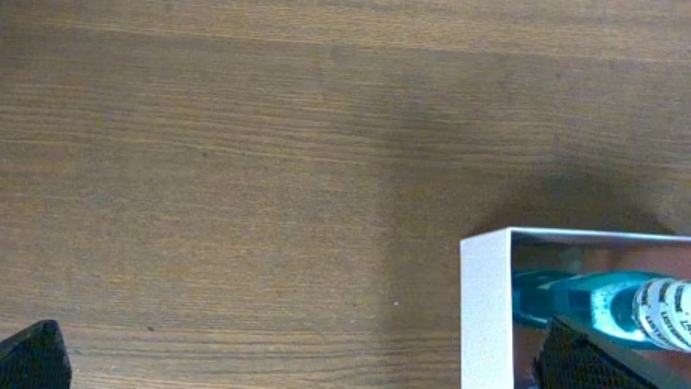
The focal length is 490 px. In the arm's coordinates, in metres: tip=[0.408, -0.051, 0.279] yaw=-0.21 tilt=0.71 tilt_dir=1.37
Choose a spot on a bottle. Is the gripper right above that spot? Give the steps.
Bottle: pixel (655, 311)
Going straight down, the gripper lands at: (307, 310)
Offset right in the picture ≈ 0.158 m
Offset up in the picture ≈ 0.004 m
Picture right, in the arm's axes = (cos(yaw), sin(yaw)) = (cos(-0.21), sin(-0.21)) = (0.978, -0.208)
Picture up, in the arm's axes = (-sin(yaw), cos(yaw)) = (0.208, 0.978)
Move = offset right × picture right + offset up × picture up = 0.158 × (0.978, -0.208) + 0.004 × (0.208, 0.978) = (0.155, -0.029) m
New position = tip + move = (0.408, -0.051) + (0.155, -0.029) = (0.563, -0.080) m
Length of the move = √(0.155² + (-0.029)²) = 0.158 m
Lined up (within 0.02 m)? 0.158 ≥ 0.02, so no
